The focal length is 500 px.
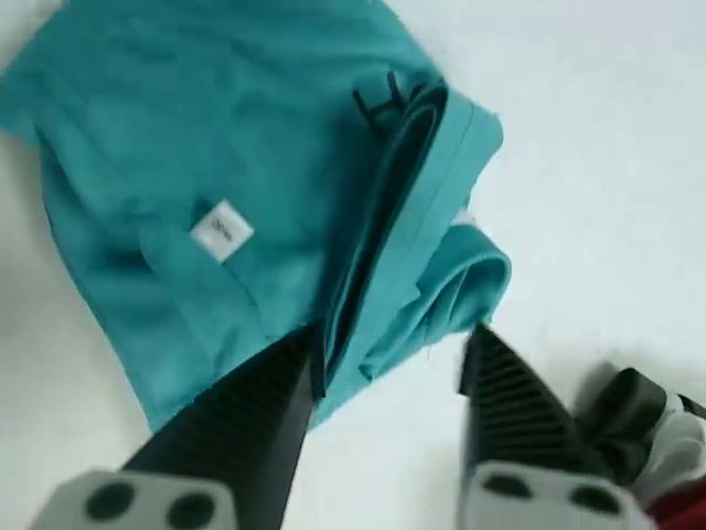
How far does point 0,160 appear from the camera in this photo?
0.549 ft

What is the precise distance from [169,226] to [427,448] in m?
0.137

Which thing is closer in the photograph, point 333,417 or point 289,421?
point 289,421

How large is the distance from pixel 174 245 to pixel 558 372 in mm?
171

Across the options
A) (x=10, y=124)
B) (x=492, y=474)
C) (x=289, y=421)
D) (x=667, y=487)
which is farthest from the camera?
(x=667, y=487)

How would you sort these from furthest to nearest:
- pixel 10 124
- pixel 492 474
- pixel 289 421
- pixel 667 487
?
1. pixel 667 487
2. pixel 10 124
3. pixel 289 421
4. pixel 492 474

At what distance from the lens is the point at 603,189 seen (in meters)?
0.225

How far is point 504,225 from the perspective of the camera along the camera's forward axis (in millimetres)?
215

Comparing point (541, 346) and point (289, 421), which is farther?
point (541, 346)

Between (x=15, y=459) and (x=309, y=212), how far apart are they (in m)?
0.137

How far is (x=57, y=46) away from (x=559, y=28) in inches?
7.65

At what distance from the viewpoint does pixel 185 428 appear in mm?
90

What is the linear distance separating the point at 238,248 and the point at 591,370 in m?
0.166

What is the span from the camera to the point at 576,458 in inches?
3.31

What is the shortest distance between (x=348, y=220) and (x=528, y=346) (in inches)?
3.96

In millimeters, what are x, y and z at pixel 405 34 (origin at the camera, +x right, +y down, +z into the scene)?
(15, -86, 186)

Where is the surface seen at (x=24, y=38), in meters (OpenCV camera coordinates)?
(-0.111, -0.074, 0.162)

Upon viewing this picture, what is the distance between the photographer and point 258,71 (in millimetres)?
178

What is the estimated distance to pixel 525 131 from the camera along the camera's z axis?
0.707 feet

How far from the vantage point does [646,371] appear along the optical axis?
0.769 feet

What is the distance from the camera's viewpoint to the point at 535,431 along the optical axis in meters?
0.091

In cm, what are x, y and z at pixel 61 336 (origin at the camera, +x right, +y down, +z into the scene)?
(-10.9, 2.5, 17.9)

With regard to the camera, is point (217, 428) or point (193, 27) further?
point (193, 27)
